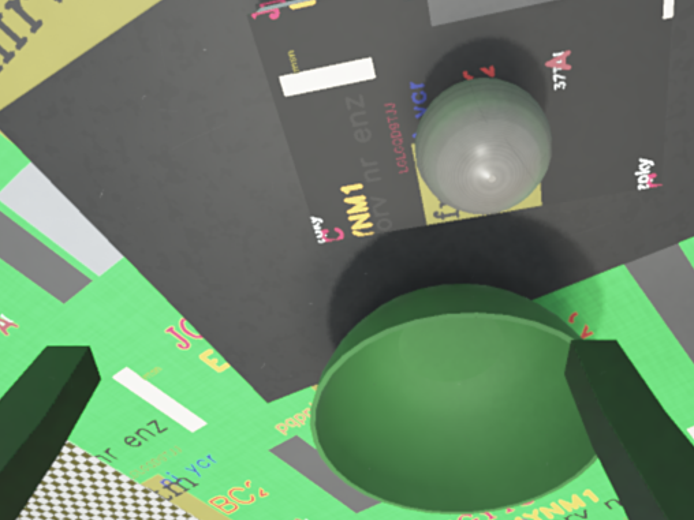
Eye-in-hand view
Is the bowl seen at <452, 403> located more distant from the camera compared to the book seen at <474, 25>? (Y/N)
Y.
does the camera sit more than 130 millimeters from the ball seen at <482, 146>
(Y/N)
Y.
distance camera point <135, 64>
Answer in millimeters. Number only.
278
What is the depth separation between point <463, 239> and point <176, 493>, the farther of the two? Answer in millimeters. Number only.
163
I want the one farther from the camera, point <462, 108> or point <618, 298>.
point <618, 298>
